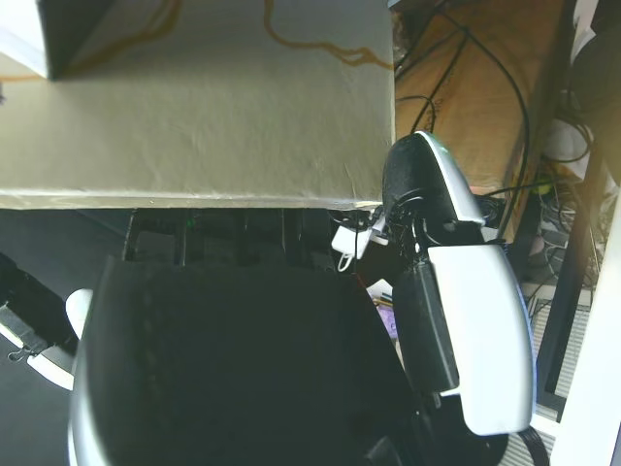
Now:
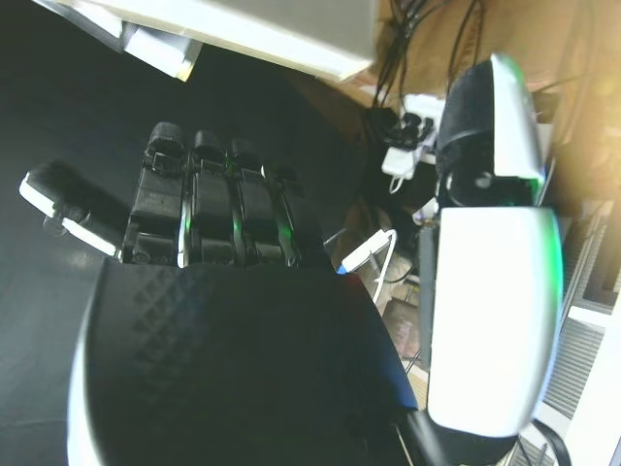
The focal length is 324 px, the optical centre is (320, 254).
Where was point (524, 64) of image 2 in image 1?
[472, 167]
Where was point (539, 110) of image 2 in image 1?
[486, 212]
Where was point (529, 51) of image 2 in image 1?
[477, 156]
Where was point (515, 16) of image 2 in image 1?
[465, 121]
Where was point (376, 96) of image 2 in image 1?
hidden
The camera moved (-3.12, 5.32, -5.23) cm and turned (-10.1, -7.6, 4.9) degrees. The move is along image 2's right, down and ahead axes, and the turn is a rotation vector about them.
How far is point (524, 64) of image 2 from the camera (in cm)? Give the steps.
Match in image 1: (472, 167)
Lens distortion: too large to triangulate
Depth by eye ≈ 51.2 cm
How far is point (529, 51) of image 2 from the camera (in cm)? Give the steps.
Match in image 1: (477, 156)
Lens distortion: too large to triangulate
Depth by eye ≈ 51.1 cm
